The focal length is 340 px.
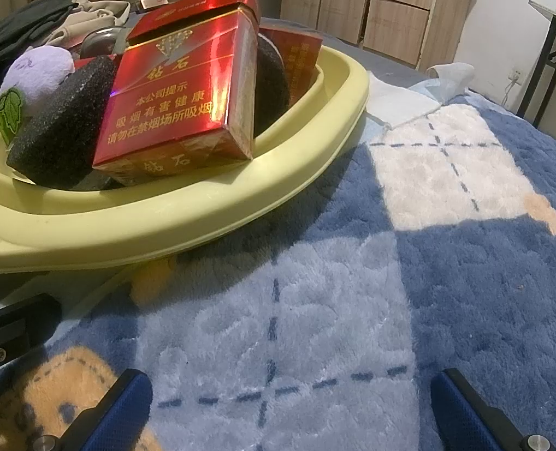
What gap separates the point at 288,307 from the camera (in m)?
0.153

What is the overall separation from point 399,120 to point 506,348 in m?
0.210

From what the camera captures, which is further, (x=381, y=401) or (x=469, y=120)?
(x=469, y=120)

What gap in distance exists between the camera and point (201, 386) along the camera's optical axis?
0.425 feet

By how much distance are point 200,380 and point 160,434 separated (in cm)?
3.0

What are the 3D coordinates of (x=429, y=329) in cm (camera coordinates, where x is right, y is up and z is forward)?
(7.2, -4.8, 14.3)

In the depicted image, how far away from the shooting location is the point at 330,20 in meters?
1.932

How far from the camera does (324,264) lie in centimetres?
17.1

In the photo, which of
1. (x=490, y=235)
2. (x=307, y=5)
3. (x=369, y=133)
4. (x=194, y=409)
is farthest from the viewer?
(x=307, y=5)

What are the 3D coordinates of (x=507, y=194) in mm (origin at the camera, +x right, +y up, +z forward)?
(171, 29, 211)

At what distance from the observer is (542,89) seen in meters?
1.441

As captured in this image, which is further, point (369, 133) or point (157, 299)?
point (369, 133)

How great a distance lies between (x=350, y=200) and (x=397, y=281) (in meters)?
0.063

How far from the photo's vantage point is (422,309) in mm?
151

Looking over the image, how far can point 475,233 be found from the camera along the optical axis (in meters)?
0.185

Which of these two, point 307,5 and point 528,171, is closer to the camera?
point 528,171

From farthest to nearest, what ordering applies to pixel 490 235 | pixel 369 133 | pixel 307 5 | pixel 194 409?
pixel 307 5 → pixel 369 133 → pixel 490 235 → pixel 194 409

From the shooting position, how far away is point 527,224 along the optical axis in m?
0.191

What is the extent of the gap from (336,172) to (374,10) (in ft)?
6.585

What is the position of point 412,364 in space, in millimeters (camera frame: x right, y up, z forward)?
(60, -60, 132)

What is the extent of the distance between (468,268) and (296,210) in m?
0.106

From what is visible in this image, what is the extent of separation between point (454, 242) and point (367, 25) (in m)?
2.078

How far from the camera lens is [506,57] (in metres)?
1.615
